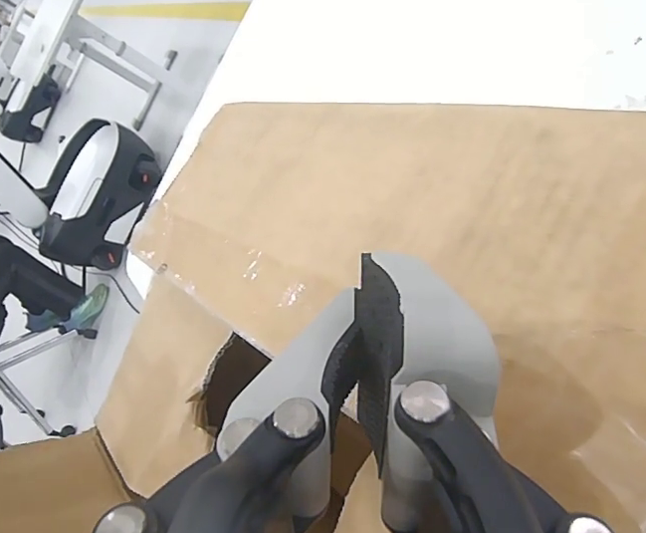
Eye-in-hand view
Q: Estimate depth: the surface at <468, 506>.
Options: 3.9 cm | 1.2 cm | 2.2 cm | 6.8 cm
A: 6.8 cm
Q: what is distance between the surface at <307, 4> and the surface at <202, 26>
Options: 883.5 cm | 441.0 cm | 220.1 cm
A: 220.1 cm
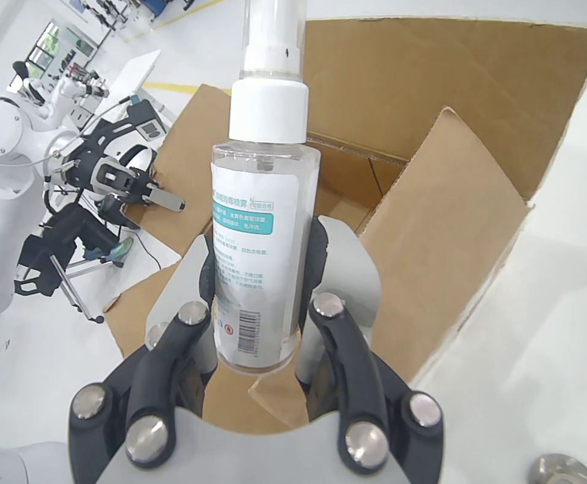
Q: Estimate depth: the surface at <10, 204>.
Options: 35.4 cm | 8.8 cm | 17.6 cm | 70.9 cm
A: 35.4 cm
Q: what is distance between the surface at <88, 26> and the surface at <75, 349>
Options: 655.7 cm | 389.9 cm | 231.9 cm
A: 655.7 cm
